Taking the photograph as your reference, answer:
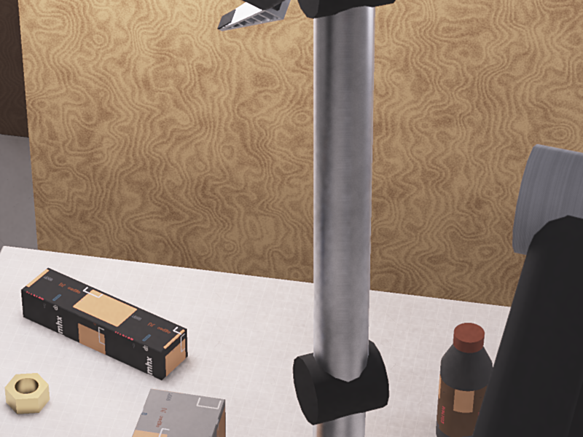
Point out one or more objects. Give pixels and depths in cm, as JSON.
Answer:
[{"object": "bottle", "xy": [463, 382], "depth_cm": 199.4}, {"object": "box", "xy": [105, 323], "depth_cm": 213.7}]

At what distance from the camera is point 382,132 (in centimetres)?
230.7

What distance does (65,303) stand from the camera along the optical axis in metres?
2.163

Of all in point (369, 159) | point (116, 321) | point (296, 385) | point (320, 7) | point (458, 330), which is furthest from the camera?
point (116, 321)

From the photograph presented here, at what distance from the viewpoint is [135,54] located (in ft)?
7.559

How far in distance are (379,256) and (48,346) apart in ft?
1.450

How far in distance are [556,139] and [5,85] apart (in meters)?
1.923

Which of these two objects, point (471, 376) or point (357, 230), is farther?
point (471, 376)

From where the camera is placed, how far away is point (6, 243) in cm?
378.8

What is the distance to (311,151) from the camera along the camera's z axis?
2.340 m

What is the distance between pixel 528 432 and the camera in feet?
3.831

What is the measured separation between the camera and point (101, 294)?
217.5cm

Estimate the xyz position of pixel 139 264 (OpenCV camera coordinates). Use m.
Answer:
(-0.168, 0.050, 2.281)

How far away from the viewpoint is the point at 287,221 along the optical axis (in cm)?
240.4

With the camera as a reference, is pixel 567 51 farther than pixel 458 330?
Yes

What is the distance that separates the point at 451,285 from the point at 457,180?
0.151m

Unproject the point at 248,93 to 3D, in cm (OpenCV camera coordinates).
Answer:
(-4.8, -13.9, 230.8)

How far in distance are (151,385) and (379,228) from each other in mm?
396
